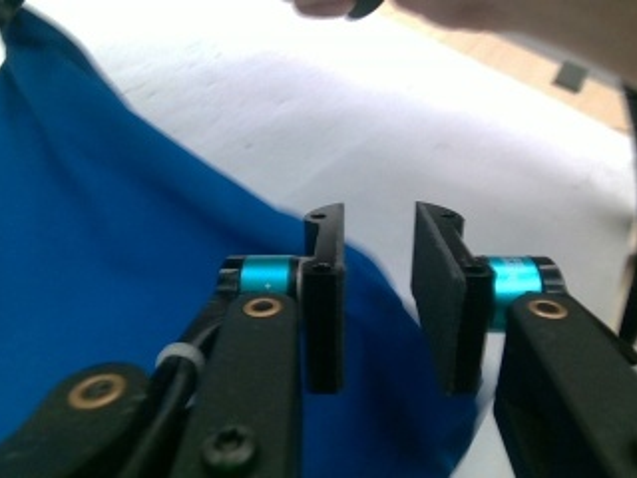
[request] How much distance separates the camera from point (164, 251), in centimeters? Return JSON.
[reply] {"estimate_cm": 16.6}
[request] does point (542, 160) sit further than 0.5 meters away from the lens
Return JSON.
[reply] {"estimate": false}
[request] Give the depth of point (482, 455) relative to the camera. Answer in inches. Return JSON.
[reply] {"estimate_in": 4.5}
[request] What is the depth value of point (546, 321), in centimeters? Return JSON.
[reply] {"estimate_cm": 6.8}
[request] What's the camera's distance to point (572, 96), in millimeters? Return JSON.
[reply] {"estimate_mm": 292}
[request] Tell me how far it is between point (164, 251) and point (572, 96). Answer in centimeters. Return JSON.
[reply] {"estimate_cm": 28.7}
